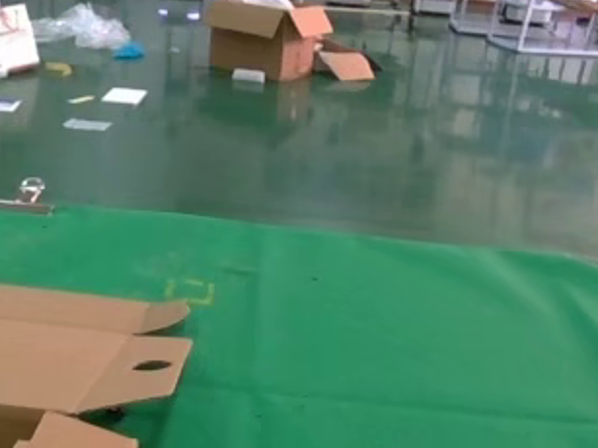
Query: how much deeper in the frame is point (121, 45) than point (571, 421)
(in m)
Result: 3.74m behind.
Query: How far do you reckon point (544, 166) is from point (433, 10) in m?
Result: Approximately 2.71m.
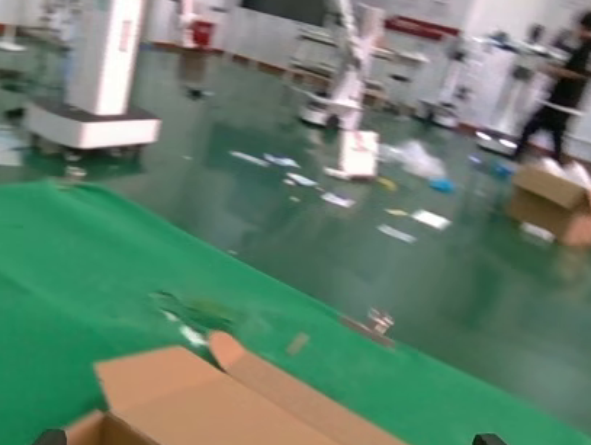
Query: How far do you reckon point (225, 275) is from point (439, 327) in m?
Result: Approximately 1.84m.
